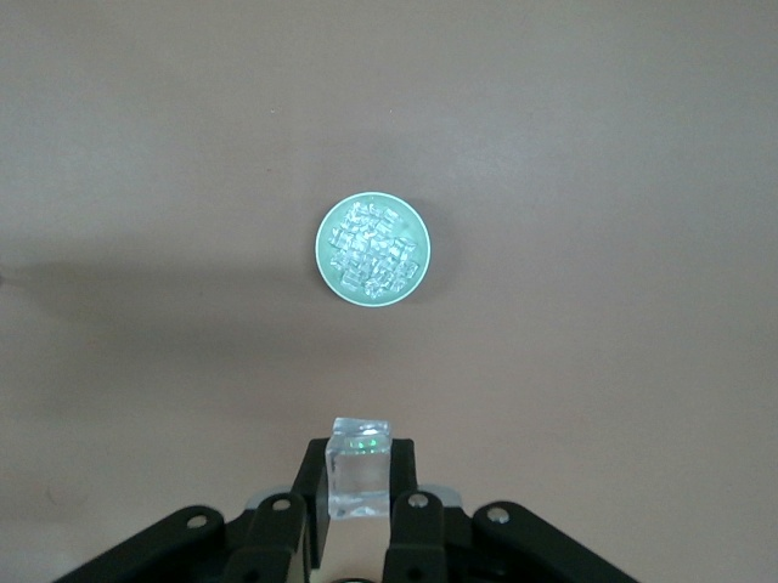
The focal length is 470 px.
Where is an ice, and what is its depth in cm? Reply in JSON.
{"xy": [360, 442], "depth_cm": 14.9}
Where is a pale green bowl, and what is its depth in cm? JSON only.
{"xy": [415, 230], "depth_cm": 57.4}
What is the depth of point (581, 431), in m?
0.644
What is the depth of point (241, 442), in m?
0.661
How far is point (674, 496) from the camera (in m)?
0.660
